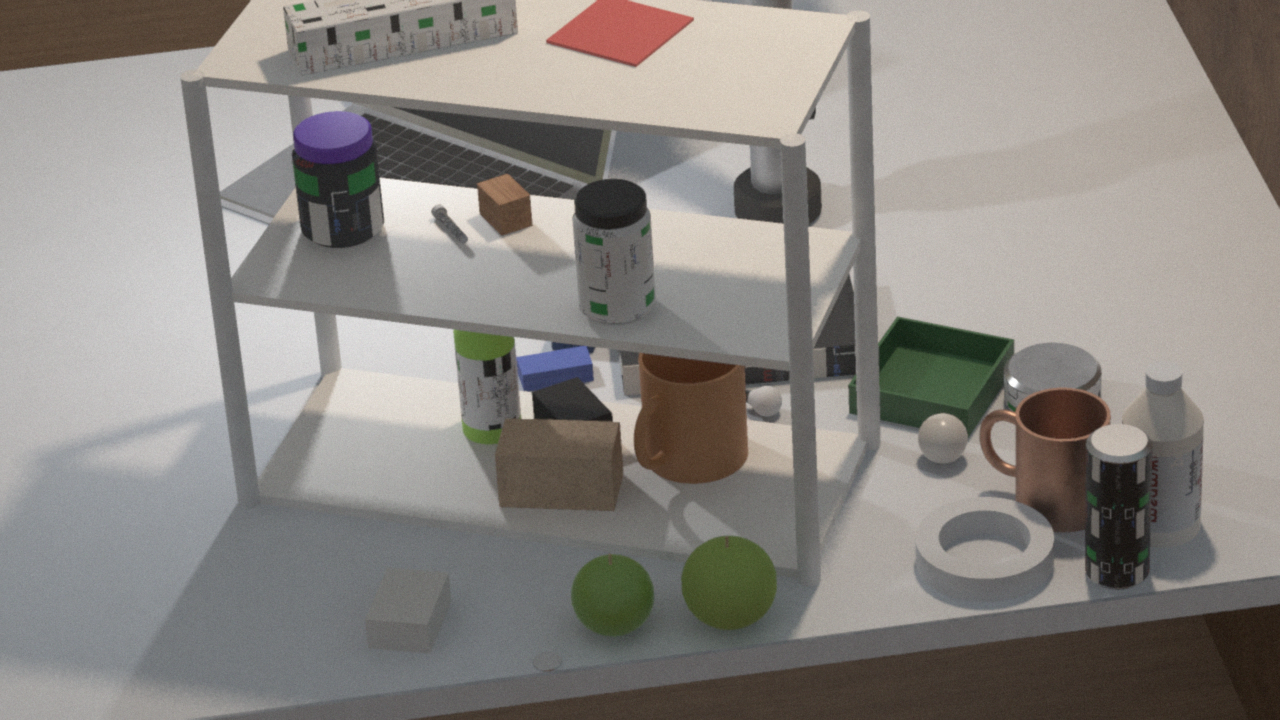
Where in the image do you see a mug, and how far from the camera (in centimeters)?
(691, 419), 334.3 centimeters

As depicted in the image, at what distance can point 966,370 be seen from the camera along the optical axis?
3.512 m

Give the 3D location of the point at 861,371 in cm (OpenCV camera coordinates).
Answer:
(18.9, 1.0, 337.9)

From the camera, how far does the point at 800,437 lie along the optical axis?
3.182m

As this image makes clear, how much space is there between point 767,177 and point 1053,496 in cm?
55.7

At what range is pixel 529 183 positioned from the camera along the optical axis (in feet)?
12.478

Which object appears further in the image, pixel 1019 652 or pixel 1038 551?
pixel 1019 652

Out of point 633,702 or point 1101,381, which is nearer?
point 1101,381

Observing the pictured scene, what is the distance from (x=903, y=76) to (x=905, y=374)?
0.541 m

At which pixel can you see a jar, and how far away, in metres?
(613, 252), 3.169 metres

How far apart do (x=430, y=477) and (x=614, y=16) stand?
457 millimetres

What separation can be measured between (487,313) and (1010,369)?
499 mm

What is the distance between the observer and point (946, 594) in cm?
324.4

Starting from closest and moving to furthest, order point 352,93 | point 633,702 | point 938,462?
point 352,93 → point 938,462 → point 633,702

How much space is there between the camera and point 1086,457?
3.190 metres

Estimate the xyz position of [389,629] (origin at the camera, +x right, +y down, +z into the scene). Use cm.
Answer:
(-20.3, 21.9, 321.1)

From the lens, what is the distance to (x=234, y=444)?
11.040 feet

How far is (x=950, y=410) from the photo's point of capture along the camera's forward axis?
3422 mm

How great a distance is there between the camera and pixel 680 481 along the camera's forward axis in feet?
11.093
